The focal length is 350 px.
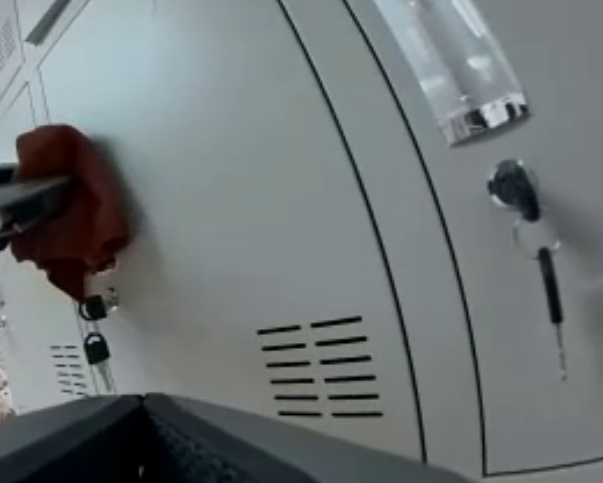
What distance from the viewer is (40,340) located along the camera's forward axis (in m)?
0.338

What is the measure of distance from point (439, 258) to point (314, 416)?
115mm

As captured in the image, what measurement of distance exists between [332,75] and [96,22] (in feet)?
0.741

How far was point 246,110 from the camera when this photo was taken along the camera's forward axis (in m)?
0.205

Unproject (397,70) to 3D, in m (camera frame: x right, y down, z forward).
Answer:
(0.052, -0.081, 0.174)

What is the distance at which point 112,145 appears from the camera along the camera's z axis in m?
0.252

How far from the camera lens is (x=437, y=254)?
0.180 meters

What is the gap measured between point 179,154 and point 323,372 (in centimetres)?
16.7

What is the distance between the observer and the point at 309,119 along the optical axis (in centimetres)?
19.3

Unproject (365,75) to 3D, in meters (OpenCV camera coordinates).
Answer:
(0.037, -0.082, 0.180)

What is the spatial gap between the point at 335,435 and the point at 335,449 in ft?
0.463

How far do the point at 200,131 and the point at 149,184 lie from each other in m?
0.060

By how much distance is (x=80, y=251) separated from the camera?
24.4 centimetres

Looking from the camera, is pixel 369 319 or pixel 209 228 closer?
pixel 369 319

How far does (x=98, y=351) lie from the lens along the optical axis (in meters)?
0.248

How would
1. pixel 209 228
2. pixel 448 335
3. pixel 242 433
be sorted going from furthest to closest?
1. pixel 209 228
2. pixel 448 335
3. pixel 242 433

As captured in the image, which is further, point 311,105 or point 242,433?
point 311,105

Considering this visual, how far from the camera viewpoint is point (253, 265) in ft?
0.711

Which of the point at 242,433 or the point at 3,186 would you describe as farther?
the point at 3,186

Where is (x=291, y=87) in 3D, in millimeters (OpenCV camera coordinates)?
(-2, -86, 194)

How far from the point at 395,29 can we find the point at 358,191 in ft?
0.273

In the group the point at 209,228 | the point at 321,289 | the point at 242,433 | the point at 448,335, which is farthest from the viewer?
the point at 209,228

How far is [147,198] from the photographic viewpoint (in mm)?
243
